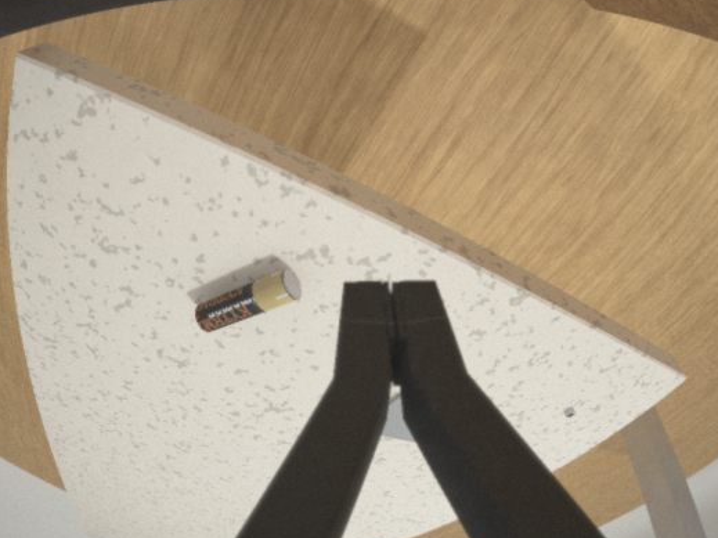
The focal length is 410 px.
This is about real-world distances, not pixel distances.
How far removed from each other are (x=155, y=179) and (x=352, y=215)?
103mm

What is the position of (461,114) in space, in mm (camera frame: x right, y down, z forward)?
(229, -342, 844)

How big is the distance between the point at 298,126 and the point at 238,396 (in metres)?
0.702

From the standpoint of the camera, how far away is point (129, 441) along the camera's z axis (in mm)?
383

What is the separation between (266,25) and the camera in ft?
2.367

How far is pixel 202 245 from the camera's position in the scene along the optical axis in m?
0.213

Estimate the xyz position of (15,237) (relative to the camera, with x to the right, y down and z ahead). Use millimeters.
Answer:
(-234, -18, 209)

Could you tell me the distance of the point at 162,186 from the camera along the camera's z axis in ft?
0.622

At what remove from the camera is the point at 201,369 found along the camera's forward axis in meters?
0.284

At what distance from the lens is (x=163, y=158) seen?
0.590ft

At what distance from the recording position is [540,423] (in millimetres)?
338

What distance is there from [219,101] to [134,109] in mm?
753

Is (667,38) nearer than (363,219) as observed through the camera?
No

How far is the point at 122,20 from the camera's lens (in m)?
0.684

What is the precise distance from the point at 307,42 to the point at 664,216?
3.655ft

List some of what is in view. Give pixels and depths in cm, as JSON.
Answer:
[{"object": "battery", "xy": [249, 300], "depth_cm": 21.5}]
